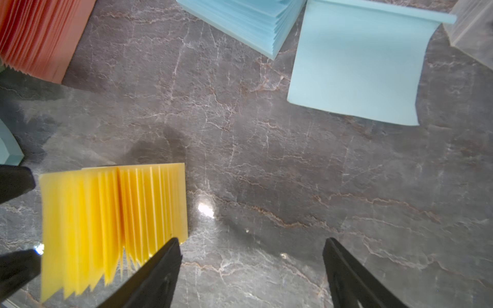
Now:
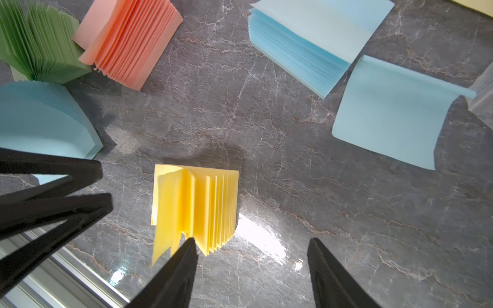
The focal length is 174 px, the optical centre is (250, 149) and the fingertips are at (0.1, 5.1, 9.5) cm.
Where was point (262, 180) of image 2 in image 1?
[213, 170]
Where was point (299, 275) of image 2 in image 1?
[270, 282]
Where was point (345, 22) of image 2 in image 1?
out of view
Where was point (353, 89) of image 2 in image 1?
[307, 42]
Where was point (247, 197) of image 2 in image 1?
[198, 193]
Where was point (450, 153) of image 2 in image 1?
[435, 103]
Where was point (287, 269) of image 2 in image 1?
[256, 277]
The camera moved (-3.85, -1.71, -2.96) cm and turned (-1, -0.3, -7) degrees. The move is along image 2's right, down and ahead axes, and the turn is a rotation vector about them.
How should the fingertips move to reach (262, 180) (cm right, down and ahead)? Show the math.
In image 1: (213, 170)
Lens distortion: small
With the camera's turn undone = (213, 170) rotated by (1, 0.3, 7) degrees = (212, 162)
Disparity in x = 212 − 262 = -50 px
Pixels from centre = 212 − 250 = -38 px
Depth = (focal length × move right − pixels from centre × move ahead) / disparity = (174 × (-3.85) − (-38) × (-2.96)) / (-50) = (-669.9 − 112.48) / (-50) = -782.38 / (-50) = 15.6 cm
Right of the camera ≈ 1.0 cm
Down from the camera ≈ 2.6 cm
Offset = (right, down, depth) − fingertips = (1.0, 2.6, 15.6) − (0.1, 5.1, 9.5) = (0.9, -2.5, 6.1) cm
Would the fingertips close on that exact spot? no
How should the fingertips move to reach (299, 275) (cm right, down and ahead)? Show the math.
In image 1: (270, 282)
Lens distortion: small
With the camera's turn undone = (270, 282) rotated by (1, 0.3, 7) degrees = (255, 279)
Disparity in x = 255 − 299 = -44 px
Pixels from centre = 255 − 250 = 5 px
Depth = (focal length × move right − pixels from centre × move ahead) / disparity = (174 × (-3.85) − 5 × (-2.96)) / (-44) = (-669.9 − (-14.8)) / (-44) = -655.1 / (-44) = 14.9 cm
Right of the camera ≈ 4.1 cm
Down from the camera ≈ 10.1 cm
Offset = (right, down, depth) − fingertips = (4.1, 10.1, 14.9) − (0.1, 5.1, 9.5) = (4.0, 5.0, 5.4) cm
Would the fingertips close on that exact spot? no
